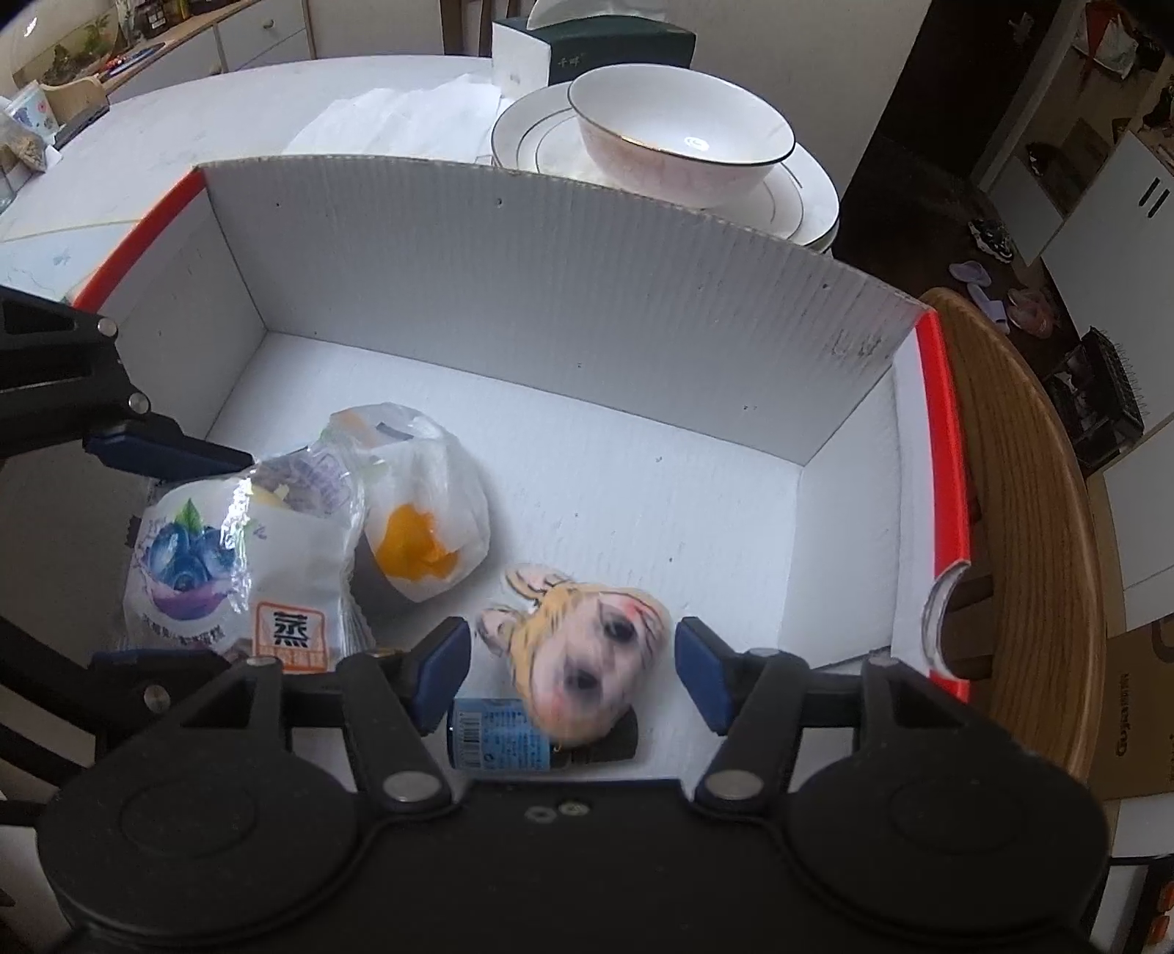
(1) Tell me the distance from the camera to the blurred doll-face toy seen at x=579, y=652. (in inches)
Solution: approx. 5.4 inches
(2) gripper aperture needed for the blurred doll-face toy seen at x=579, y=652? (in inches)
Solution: approx. 1.9 inches
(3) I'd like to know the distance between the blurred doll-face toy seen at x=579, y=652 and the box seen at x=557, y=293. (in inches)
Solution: approx. 4.9 inches
